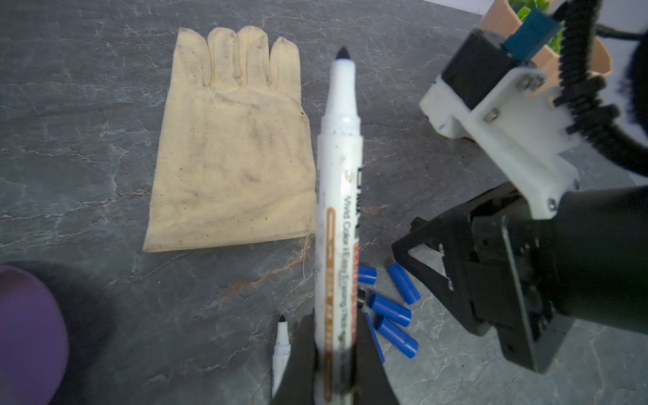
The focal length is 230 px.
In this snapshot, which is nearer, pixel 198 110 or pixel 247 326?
pixel 247 326

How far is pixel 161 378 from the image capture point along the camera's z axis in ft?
0.484

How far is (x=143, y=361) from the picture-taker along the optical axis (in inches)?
5.84

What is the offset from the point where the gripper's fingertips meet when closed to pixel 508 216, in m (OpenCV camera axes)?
(0.079, -0.044, 0.005)

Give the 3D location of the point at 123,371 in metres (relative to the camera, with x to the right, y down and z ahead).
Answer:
(-0.130, 0.102, 0.144)

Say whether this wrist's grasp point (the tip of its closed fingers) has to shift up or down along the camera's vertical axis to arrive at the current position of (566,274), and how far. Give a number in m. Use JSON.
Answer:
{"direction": "up", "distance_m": 0.021}

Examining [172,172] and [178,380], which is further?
[172,172]

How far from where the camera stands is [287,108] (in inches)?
9.55

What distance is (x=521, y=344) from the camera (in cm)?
9.8

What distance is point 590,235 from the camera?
9.0 cm

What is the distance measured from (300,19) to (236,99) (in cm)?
18.3

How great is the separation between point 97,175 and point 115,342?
12.0 centimetres

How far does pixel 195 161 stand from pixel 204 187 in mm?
25

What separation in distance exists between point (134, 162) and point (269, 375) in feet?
0.636

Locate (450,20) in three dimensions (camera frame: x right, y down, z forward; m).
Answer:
(0.243, -0.334, 0.454)

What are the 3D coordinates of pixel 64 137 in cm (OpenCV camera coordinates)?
(-21.7, -4.8, 18.8)

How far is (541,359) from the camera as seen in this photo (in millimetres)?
98

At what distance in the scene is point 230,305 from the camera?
17.2cm

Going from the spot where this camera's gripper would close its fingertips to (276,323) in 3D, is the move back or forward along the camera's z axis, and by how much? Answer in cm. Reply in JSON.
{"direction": "forward", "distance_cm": 8.2}

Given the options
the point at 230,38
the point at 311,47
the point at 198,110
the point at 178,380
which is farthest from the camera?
the point at 311,47

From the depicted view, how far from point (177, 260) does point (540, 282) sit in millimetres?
224

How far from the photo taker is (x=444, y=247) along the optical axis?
12.6 centimetres

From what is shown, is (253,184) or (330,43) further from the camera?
(330,43)

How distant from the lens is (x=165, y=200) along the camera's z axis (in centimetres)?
18.3

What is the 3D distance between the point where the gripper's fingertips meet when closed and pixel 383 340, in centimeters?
12.3

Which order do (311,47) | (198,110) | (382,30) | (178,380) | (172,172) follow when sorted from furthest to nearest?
(382,30) → (311,47) → (198,110) → (172,172) → (178,380)

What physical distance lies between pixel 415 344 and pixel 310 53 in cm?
33.0
